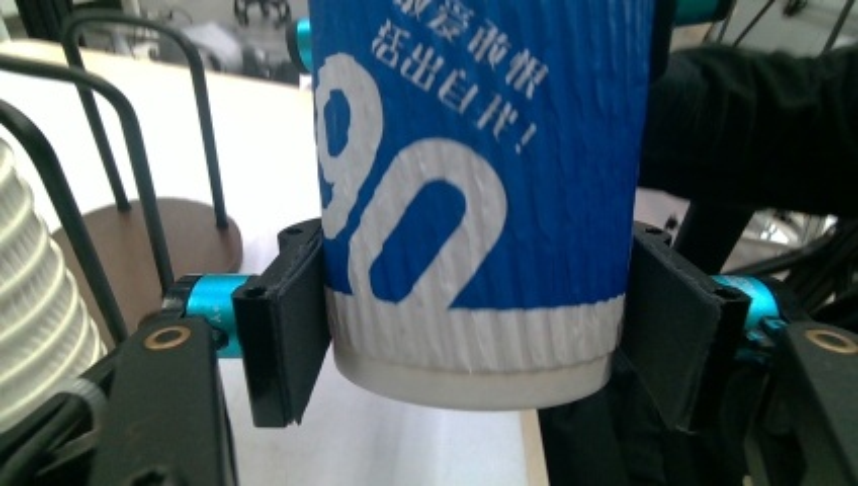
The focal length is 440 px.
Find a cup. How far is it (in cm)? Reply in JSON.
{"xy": [476, 203], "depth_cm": 7.3}
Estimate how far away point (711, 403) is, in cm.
7.4
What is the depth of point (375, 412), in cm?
21.8
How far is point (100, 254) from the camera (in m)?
0.253
